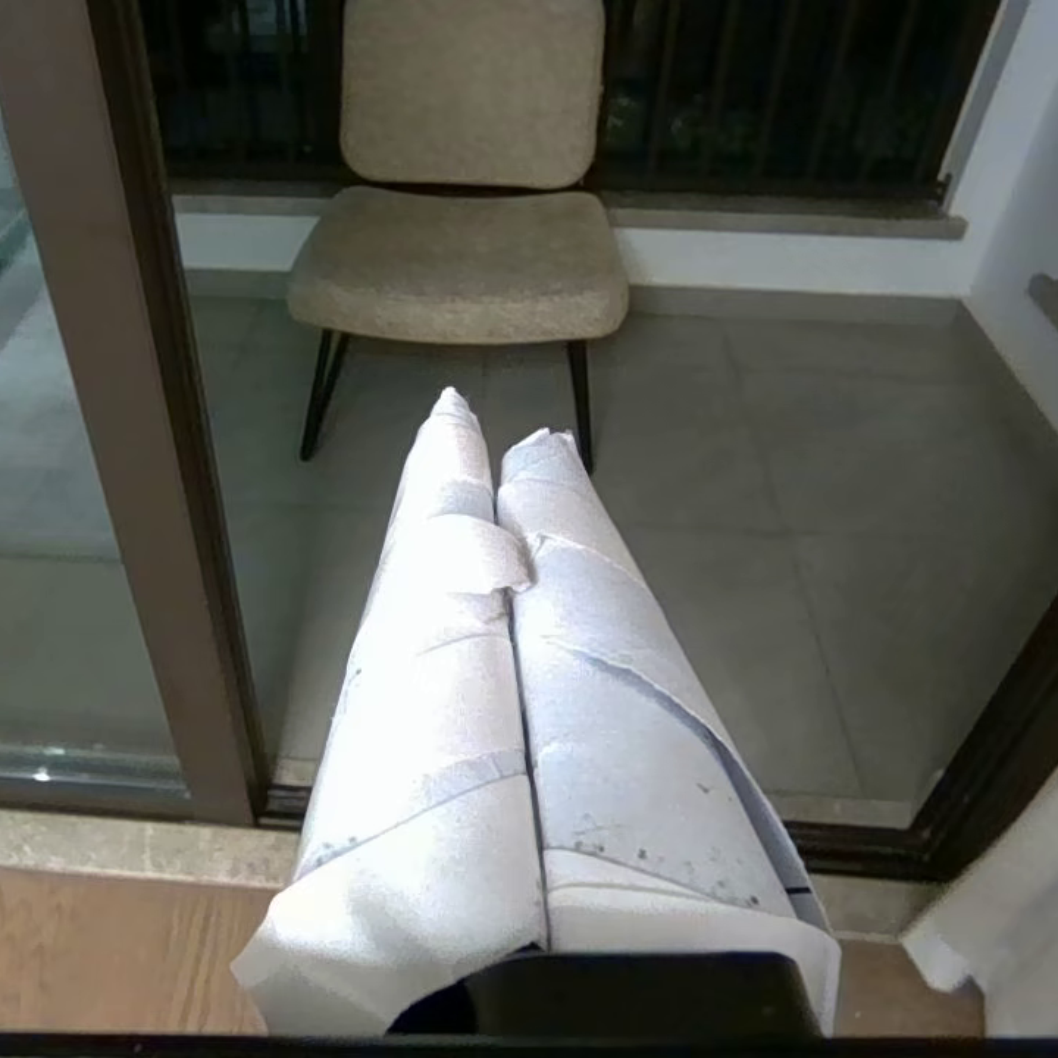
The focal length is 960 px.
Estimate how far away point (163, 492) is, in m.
0.938
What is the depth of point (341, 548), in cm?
178.4
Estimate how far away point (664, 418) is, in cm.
205.2
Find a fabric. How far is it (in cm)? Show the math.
Pixel: (470, 75)
Edges: (342, 89), (599, 95)
Size in pixels = √((599 − 342)² + (95 − 89)²) = 257 px
Physical size ≈ 52.7 cm
Distance = focal length × physical size / size in pixels = 960 × 52.7 / 257 = 196.9 cm
